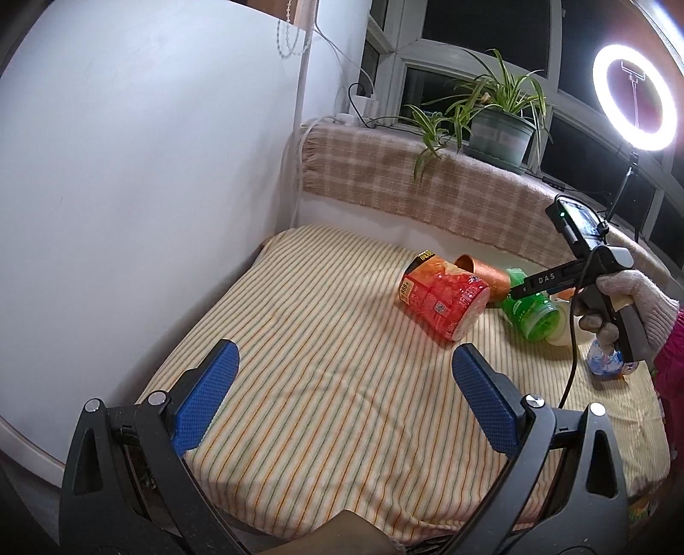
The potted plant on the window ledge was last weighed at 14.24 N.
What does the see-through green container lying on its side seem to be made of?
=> Clear green plastic
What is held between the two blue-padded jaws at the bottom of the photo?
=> Nothing is held between them; the jaws are open and empty.
Let me know the depth of the potted plant near column 500, row 127. (Unit: inches) Round it. Use a full sentence.
=> Measured from the camera, the potted plant near column 500, row 127 is 15 inches away.
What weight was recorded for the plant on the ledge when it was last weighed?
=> Its recorded weight was 14.24 N.
Checking: how far is pixel column 358, row 72 from my camera right now? (Unit: inches) Round it. Use a full sentence.
=> Pixel column 358, row 72 is at a depth of 23 inches.
Tell me the distance between the camera and the spot near column 129, row 171. (Unit: inches) Round it. Use a full sentence.
=> The spot near column 129, row 171 appears at a camera distance of 7 inches.
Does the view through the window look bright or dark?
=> It looks dark outside the window.
